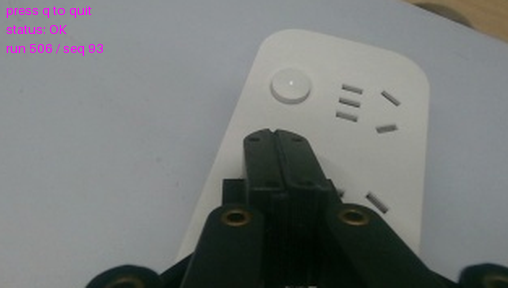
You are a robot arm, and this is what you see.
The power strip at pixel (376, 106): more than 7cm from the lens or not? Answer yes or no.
Yes

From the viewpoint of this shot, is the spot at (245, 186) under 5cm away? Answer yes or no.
No

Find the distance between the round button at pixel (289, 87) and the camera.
I'd estimate 12.5cm.

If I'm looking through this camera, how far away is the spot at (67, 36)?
16.9cm, roughly.

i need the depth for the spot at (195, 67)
16.5cm or so.

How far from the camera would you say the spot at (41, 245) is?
About 12.3cm from the camera.

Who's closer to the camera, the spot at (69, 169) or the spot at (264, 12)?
The spot at (69, 169) is nearer.

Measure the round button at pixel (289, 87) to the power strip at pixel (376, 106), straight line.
3.2cm or so.

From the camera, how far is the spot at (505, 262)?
Depth: 13.6cm.

